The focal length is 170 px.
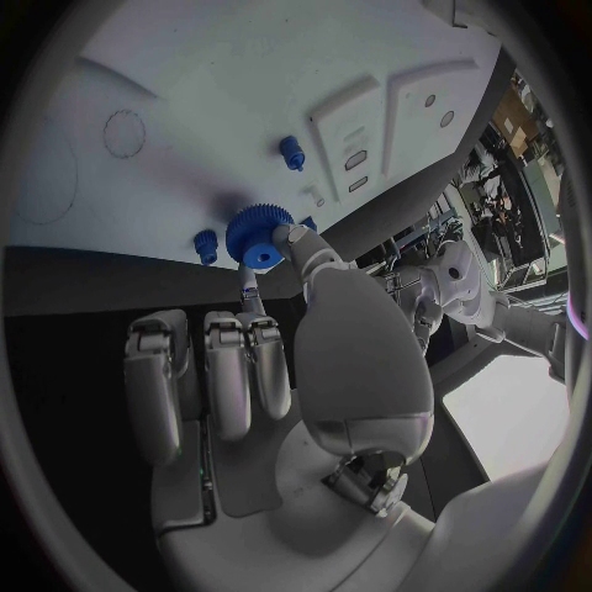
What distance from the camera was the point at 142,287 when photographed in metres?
0.149

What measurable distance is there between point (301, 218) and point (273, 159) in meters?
0.093

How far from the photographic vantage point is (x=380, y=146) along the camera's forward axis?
122mm

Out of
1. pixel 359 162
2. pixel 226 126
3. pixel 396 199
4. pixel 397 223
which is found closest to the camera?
pixel 226 126

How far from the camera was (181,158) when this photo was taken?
0.071 meters

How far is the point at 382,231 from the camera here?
0.407 m

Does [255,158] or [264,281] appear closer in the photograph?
[255,158]

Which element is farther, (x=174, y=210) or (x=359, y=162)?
(x=359, y=162)

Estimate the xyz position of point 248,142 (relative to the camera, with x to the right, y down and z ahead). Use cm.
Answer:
(-2.7, -7.6, 8.5)

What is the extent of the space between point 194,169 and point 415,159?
242 millimetres

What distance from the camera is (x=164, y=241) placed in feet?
0.375

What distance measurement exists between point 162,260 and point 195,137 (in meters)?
0.113

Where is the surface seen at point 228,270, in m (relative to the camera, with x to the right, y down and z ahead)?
(-0.091, -0.028, 0.229)

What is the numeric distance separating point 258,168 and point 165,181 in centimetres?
6.4

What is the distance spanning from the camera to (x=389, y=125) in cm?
10.0

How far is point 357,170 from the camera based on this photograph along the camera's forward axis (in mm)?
138

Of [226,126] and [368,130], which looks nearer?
[226,126]

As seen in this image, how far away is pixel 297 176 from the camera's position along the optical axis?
0.428 feet

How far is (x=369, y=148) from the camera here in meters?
0.118

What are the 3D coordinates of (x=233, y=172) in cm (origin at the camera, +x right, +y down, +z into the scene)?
(-4.0, -6.8, 9.9)

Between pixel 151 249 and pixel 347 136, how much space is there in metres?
0.176

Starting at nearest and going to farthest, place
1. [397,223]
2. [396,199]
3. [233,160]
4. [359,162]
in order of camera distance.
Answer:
1. [233,160]
2. [359,162]
3. [396,199]
4. [397,223]
